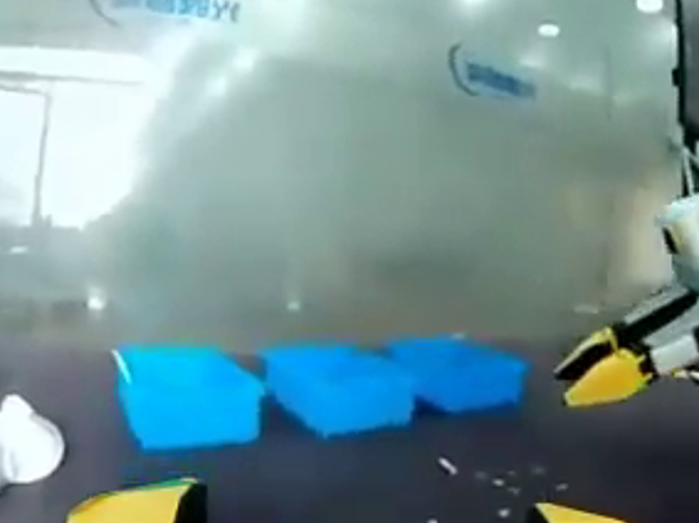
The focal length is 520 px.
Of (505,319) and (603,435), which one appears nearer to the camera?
(603,435)

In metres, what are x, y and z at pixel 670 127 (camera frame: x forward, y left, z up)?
(1.348, -0.976, 0.420)

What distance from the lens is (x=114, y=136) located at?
26.42 inches

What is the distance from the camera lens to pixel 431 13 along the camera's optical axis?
0.900m

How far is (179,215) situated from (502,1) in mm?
790

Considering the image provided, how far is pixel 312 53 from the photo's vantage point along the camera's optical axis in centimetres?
79.9

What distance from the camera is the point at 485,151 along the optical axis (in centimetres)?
98.7

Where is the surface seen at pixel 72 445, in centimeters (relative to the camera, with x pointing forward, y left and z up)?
(38.0, 23.6, -15.4)

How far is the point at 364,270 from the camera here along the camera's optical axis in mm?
878

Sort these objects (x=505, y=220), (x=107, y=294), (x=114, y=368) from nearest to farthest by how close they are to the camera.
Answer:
(x=114, y=368) < (x=107, y=294) < (x=505, y=220)

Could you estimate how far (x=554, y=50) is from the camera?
42.05 inches

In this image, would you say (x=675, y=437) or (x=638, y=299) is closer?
(x=675, y=437)

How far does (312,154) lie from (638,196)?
0.958m

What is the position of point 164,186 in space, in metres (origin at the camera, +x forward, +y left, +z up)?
(0.713, 0.265, 0.108)

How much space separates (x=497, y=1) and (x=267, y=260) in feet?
2.368

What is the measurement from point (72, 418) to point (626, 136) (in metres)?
1.359

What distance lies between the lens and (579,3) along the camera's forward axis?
110.7cm

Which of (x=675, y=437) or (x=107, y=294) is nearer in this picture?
(x=675, y=437)

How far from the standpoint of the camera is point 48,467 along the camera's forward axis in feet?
1.035

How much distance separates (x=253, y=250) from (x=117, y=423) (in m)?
0.388

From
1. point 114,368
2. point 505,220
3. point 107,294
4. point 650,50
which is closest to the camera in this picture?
point 114,368

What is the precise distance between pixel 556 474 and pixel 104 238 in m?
0.629

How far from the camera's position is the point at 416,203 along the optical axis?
91.8 cm
